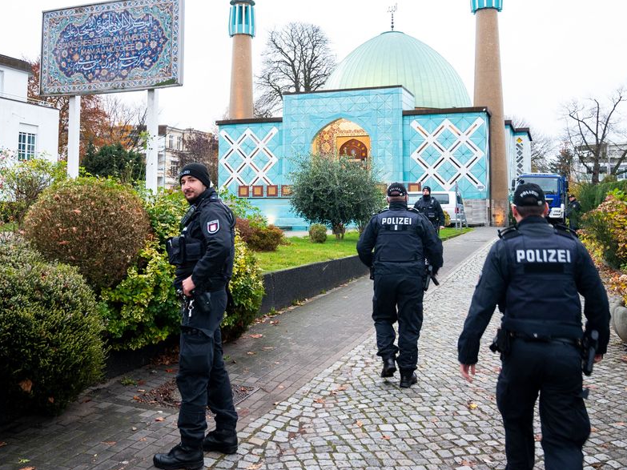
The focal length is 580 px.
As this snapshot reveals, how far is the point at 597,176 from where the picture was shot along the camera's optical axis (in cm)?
5124

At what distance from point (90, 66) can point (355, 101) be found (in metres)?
29.7

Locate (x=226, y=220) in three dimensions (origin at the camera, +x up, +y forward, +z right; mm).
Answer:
(101, 4029, -605)

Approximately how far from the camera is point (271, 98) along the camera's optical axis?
5234 cm

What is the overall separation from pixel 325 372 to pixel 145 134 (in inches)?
216

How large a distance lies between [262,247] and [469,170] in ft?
88.2

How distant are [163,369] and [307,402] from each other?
5.76 ft

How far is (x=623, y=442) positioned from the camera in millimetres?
4145

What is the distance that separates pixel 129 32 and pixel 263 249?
5669 millimetres

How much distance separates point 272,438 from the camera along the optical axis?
432 cm

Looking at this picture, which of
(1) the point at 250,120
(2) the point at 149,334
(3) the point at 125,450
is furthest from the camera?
(1) the point at 250,120

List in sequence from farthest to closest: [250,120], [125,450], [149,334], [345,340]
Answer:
1. [250,120]
2. [345,340]
3. [149,334]
4. [125,450]

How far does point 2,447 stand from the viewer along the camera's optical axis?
13.3 feet

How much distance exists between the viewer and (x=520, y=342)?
10.2ft

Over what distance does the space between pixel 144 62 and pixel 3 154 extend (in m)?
7.77

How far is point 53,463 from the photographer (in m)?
3.80

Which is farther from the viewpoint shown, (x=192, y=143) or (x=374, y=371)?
(x=192, y=143)

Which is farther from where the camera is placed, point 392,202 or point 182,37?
point 182,37

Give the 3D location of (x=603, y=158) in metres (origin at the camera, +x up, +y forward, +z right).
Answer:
(7.37, 54.42, 27.80)

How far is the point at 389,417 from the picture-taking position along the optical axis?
4701 millimetres

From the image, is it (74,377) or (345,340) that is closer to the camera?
(74,377)

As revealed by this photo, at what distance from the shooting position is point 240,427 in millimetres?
4516

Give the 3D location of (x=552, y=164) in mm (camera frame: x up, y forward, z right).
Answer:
(8240, 66511, 27897)
